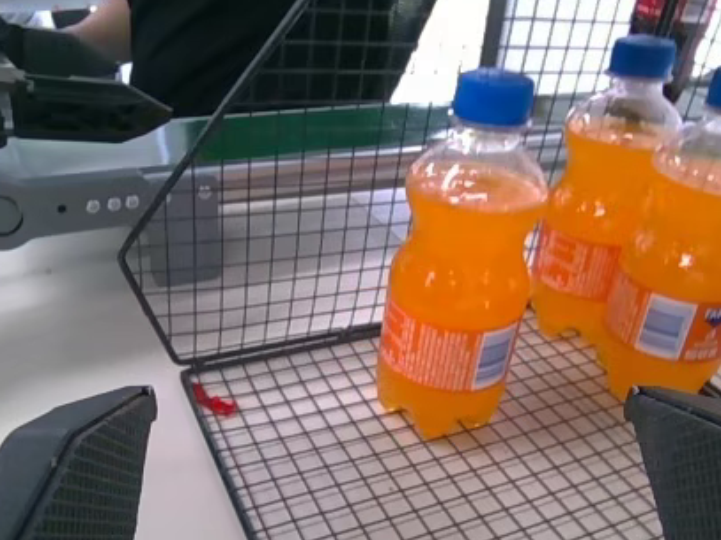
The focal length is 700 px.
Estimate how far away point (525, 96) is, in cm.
26.5
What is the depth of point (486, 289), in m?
0.29
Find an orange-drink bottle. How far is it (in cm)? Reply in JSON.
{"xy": [473, 186], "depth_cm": 27.4}
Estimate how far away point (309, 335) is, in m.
0.40
